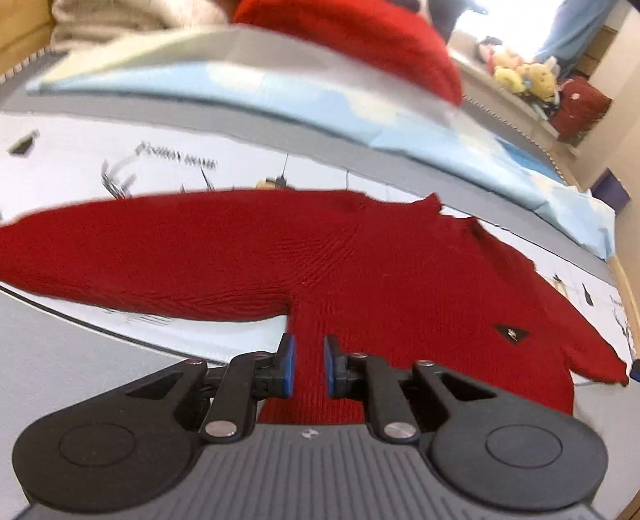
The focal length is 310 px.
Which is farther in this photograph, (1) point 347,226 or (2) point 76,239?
(1) point 347,226

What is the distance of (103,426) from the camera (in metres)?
0.05

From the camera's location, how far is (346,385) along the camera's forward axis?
0.322ft

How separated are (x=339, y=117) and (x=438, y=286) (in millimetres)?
367

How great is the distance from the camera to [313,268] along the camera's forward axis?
1.078 feet

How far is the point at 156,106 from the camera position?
0.42m

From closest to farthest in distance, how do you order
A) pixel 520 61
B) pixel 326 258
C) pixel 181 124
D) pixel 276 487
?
pixel 276 487
pixel 326 258
pixel 181 124
pixel 520 61

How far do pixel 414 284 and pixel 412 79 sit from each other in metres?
0.50

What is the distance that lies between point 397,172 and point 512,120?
3.414ft

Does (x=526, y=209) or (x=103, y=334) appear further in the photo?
(x=526, y=209)

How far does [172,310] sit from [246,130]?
320 millimetres

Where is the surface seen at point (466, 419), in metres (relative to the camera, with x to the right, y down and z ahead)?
(0.036, 0.038, 0.060)

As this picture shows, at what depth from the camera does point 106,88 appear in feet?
1.33

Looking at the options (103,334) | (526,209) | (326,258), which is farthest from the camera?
(526,209)

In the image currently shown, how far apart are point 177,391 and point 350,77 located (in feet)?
2.25

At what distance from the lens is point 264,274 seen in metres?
0.30

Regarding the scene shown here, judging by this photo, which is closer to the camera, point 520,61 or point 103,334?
point 103,334

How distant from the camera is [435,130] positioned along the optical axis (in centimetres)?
63.3

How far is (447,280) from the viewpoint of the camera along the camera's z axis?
15.04 inches

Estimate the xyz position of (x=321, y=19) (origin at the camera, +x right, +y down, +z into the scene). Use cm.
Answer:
(0.6, -48.7, 47.5)

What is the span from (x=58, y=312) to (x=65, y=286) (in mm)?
28

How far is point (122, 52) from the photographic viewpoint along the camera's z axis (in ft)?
1.34

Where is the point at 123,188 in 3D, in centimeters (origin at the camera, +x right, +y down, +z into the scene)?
(-24.2, -9.0, 31.3)
